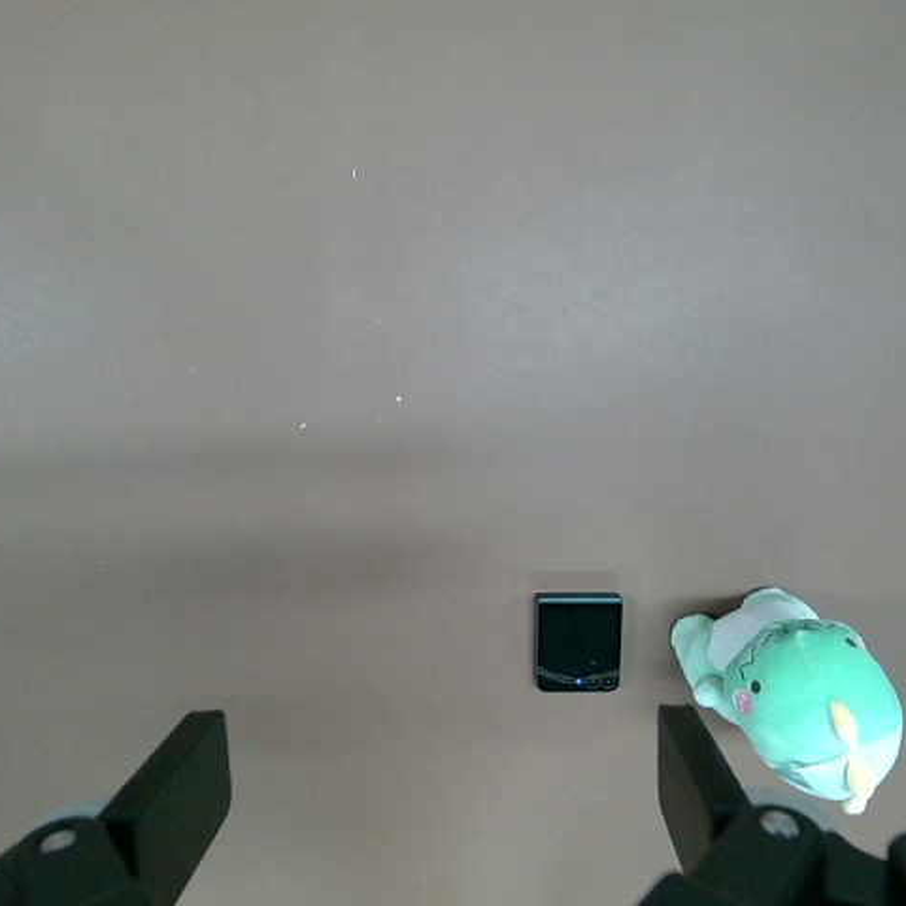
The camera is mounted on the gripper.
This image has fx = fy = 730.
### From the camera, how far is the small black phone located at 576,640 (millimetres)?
610 mm.

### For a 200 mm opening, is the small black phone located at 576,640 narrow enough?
Yes.

